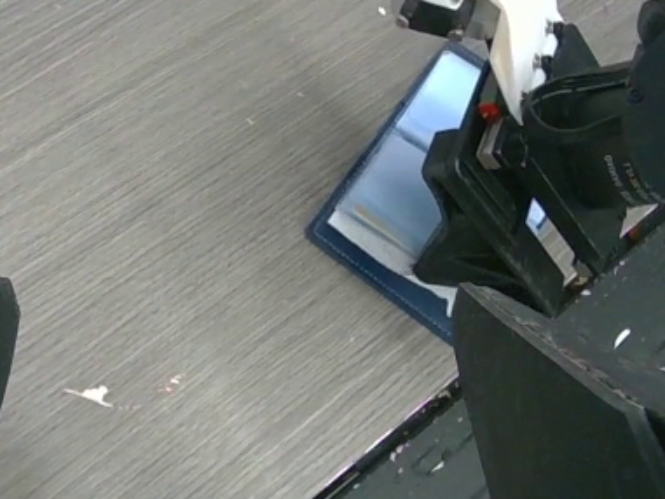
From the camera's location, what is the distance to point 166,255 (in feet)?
1.24

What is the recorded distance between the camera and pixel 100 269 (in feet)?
1.20

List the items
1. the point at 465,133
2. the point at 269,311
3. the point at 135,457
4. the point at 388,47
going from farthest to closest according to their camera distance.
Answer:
1. the point at 388,47
2. the point at 269,311
3. the point at 135,457
4. the point at 465,133

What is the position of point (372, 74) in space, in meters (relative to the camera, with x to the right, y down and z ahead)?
(0.022, -0.102, 0.439)

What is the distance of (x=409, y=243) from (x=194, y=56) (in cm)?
15.8

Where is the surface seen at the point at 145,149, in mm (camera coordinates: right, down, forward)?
(-100, -53, 391)

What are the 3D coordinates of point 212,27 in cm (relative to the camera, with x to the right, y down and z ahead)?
(-7.0, -12.8, 42.3)

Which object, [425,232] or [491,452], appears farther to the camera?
[425,232]

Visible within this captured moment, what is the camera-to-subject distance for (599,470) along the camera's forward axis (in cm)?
9.5

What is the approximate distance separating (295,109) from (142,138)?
8.7cm

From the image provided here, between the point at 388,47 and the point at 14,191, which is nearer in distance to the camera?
the point at 14,191

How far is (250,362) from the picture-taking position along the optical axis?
37.3 cm

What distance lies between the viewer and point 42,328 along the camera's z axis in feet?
1.16

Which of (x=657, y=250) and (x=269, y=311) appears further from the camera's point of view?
(x=657, y=250)

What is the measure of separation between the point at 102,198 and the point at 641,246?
0.987 feet

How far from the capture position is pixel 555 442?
0.352 feet

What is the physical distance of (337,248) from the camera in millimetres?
397

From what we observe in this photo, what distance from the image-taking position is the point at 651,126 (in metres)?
0.21

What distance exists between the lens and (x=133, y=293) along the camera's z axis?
0.37m

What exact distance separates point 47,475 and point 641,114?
0.28 meters

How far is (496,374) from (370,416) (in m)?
0.26

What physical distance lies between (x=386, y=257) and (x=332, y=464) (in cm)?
10.8

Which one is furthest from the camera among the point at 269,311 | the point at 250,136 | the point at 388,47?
the point at 388,47
